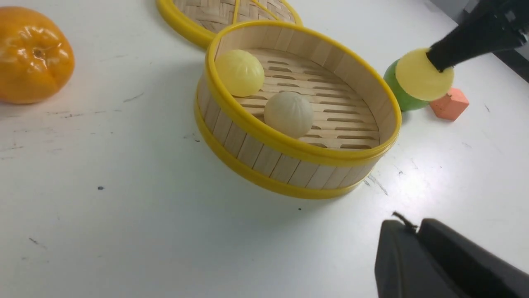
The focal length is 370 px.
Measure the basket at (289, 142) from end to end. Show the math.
Actual size ~ 19.4 cm
Edge pixels: (205, 65), (381, 156)
Size in the image = sqrt((381 - 205)**2 + (156 - 65)**2) = 198 px
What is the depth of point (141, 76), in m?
0.41
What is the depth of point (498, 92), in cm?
74.5
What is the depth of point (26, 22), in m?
0.30
